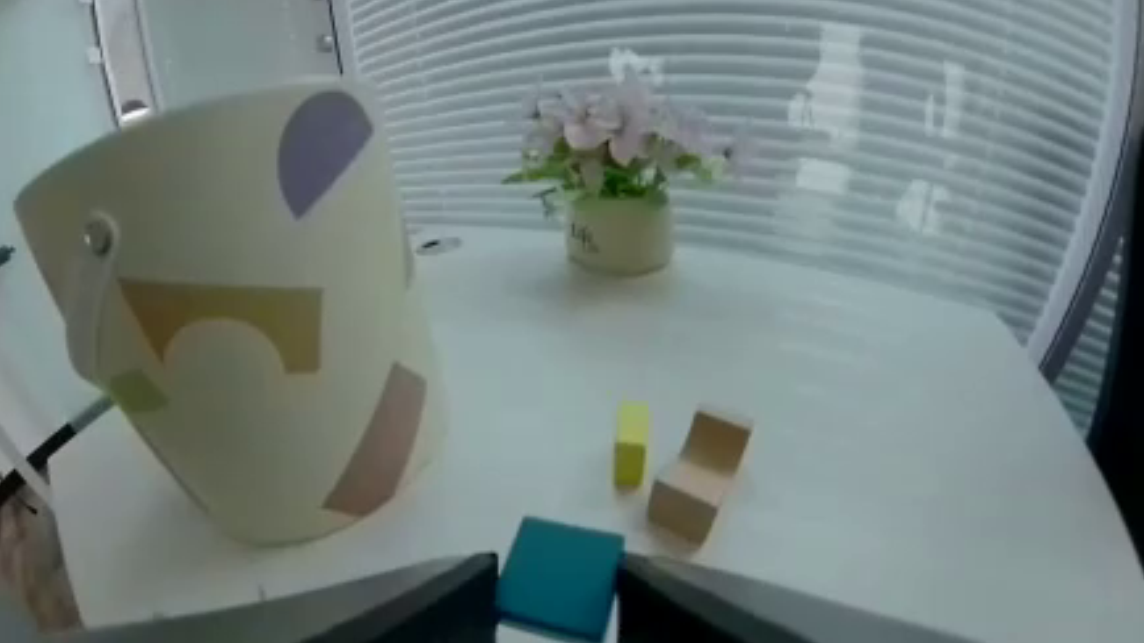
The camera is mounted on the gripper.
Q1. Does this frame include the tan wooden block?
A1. yep

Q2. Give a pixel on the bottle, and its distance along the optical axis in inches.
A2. I'd need a view that shows the bottle, and this one doesn't.

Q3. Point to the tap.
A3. I can't see the tap here.

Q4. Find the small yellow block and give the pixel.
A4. (633, 444)

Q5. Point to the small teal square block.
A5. (565, 578)

